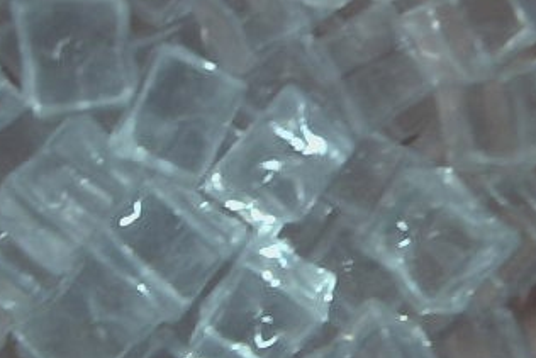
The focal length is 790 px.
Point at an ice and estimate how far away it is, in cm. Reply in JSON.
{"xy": [80, 68], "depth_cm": 16.3}
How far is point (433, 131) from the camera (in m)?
0.172
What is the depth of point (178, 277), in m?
0.165
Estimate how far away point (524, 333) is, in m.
0.181
